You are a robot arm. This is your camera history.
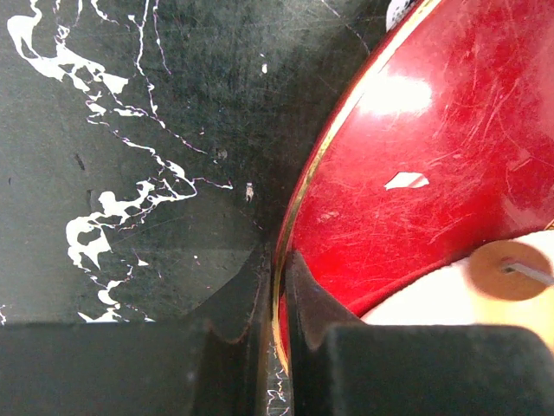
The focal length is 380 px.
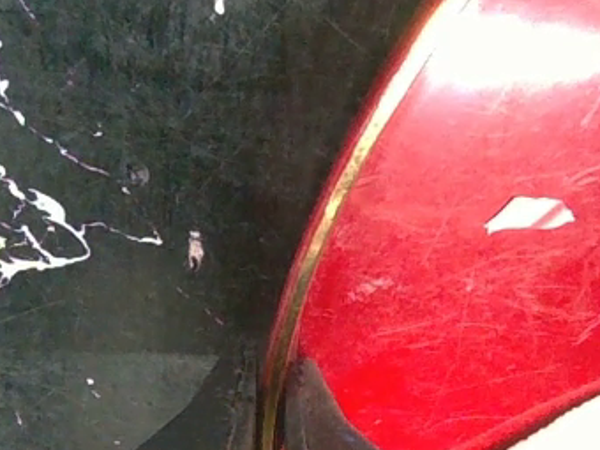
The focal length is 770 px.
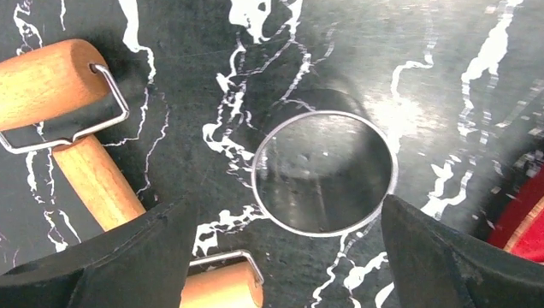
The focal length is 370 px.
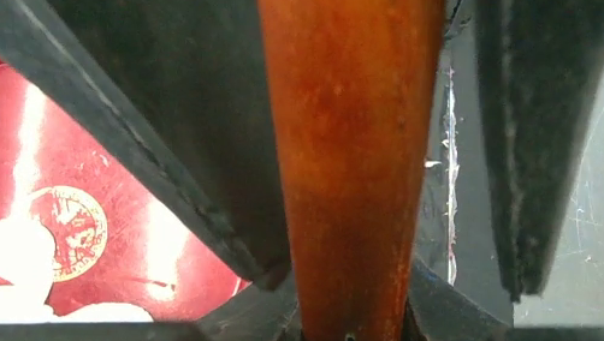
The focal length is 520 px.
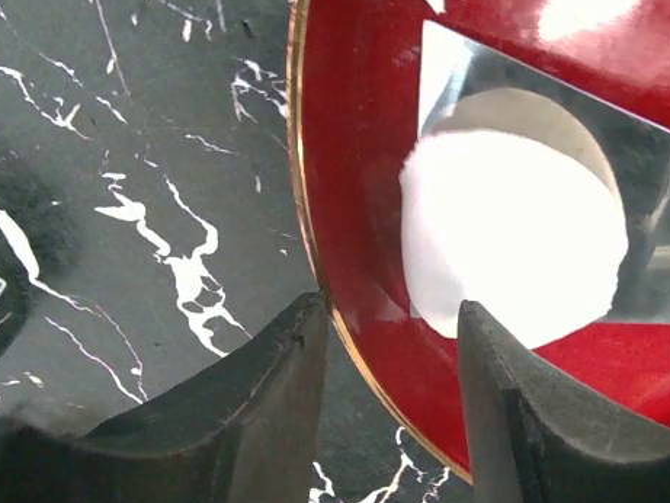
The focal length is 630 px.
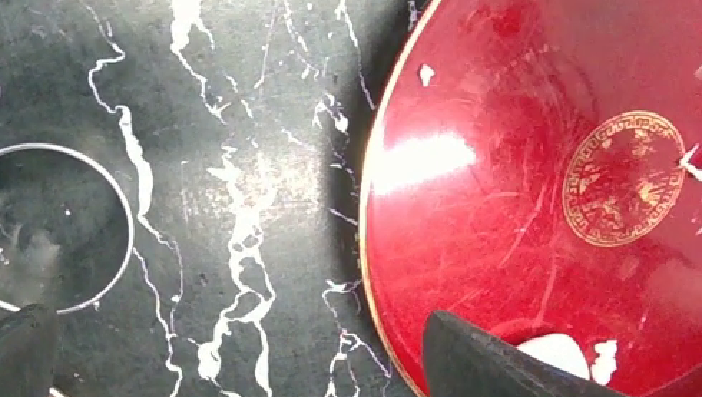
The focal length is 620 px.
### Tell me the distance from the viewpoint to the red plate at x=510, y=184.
32.1 cm.

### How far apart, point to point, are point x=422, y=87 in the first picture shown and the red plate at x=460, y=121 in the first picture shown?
I'd say 2.0 cm.

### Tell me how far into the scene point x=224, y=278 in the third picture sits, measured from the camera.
Depth: 22.6 cm.

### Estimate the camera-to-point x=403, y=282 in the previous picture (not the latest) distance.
16.9 cm.

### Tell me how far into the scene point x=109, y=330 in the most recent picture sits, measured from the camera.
Around 27.4 cm.

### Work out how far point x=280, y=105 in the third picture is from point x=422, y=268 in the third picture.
roughly 11.7 cm

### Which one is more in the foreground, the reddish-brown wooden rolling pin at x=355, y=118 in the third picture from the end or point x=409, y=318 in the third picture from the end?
The reddish-brown wooden rolling pin at x=355, y=118 in the third picture from the end is nearer the lens.

